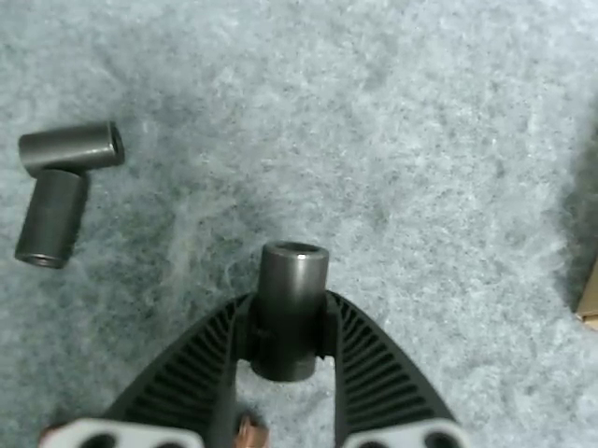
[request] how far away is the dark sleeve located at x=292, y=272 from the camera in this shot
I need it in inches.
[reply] 4.6
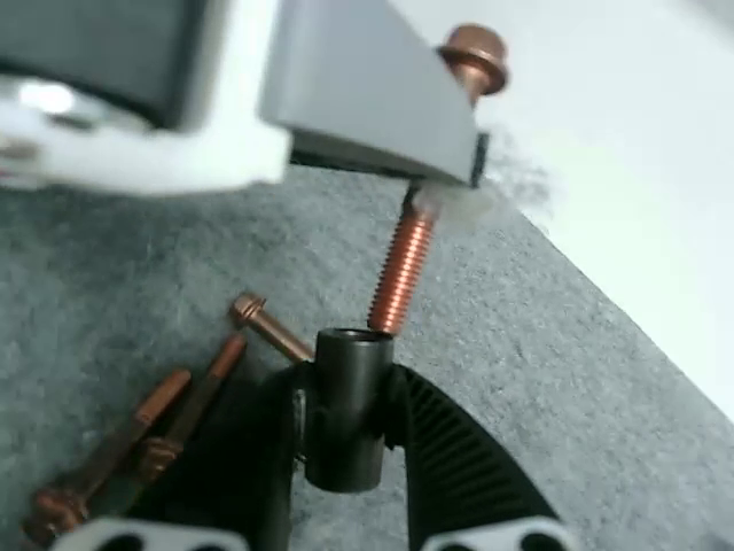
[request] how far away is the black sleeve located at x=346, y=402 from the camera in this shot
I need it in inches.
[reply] 4.3
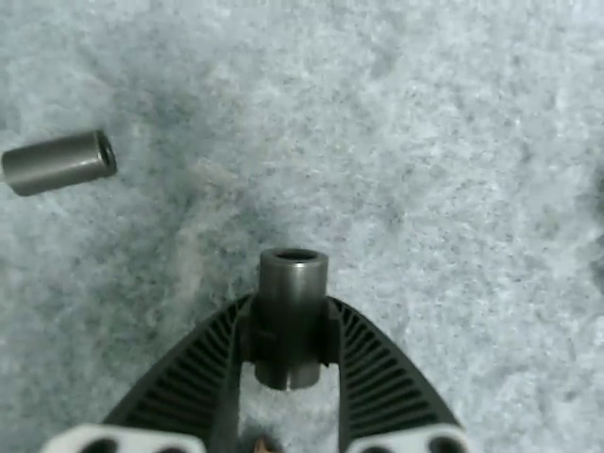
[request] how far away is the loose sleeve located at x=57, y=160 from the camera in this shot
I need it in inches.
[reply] 6.0
